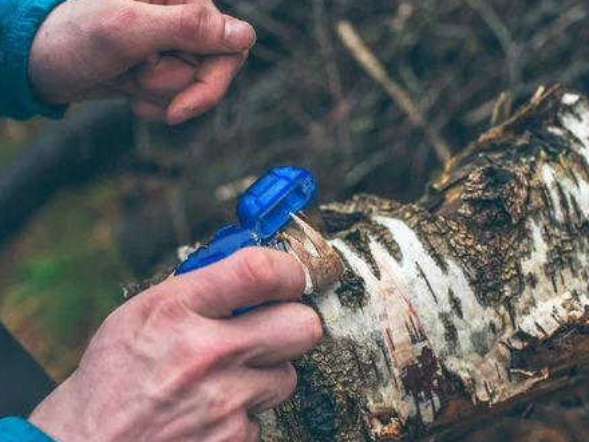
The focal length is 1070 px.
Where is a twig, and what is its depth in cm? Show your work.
Position in the image: (390, 86)
Edge pixels: (338, 23), (449, 158)
Apparent size = √((449 - 338)² + (158 - 23)²) = 175 px
Real size ≈ 14.0 cm
Distance = focal length · real size / apparent size = 1070 · 14.0 / 175 = 85.6 cm
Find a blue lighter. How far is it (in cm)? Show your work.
Position in the image: (257, 216)
Edge pixels: (177, 275), (311, 173)
Apparent size = √((311 - 177)² + (275 - 173)²) = 168 px
Real size ≈ 7.2 cm
Distance = focal length · real size / apparent size = 1070 · 7.2 / 168 = 45.9 cm
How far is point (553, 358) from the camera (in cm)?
49.5
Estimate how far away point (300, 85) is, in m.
0.929
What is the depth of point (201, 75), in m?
0.508
